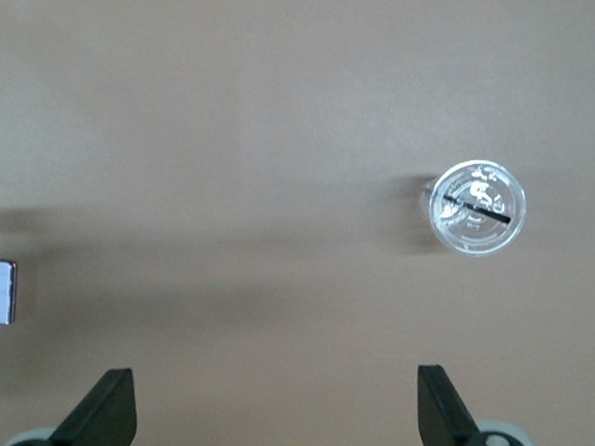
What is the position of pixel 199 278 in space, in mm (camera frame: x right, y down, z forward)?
(-131, 74, 649)

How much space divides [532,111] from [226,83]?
39.5 centimetres

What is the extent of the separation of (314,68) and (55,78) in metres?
0.345

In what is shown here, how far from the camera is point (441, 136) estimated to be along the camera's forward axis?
61.0 centimetres

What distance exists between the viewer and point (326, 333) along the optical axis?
0.646 m

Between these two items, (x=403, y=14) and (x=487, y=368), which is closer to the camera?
(x=403, y=14)

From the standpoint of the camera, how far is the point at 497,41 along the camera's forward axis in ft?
1.945

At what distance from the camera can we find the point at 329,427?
25.98 inches

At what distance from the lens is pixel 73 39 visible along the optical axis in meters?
0.626

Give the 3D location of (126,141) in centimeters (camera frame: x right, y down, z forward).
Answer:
(-22.7, -10.9, 63.6)

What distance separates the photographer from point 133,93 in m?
0.628

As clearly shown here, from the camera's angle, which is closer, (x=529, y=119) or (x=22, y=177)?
(x=529, y=119)

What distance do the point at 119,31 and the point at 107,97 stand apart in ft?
0.287

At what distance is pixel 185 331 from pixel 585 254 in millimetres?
537

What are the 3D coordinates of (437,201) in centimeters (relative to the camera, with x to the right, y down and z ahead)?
(15.6, -2.4, 53.0)

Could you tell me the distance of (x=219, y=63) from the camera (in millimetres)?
617

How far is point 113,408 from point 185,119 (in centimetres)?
53.4

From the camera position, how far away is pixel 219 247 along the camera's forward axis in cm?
64.3

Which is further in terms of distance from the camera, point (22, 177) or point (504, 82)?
point (22, 177)

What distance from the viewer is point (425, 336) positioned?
0.639 meters

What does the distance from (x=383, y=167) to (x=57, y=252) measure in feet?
1.481
